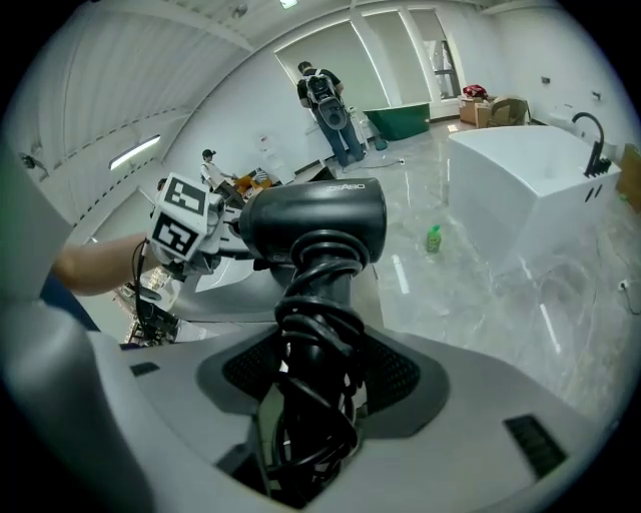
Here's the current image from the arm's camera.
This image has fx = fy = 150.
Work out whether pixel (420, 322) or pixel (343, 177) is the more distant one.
pixel (343, 177)
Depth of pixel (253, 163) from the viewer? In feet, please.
10.6
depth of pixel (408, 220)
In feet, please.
3.8
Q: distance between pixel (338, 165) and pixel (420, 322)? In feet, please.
9.2
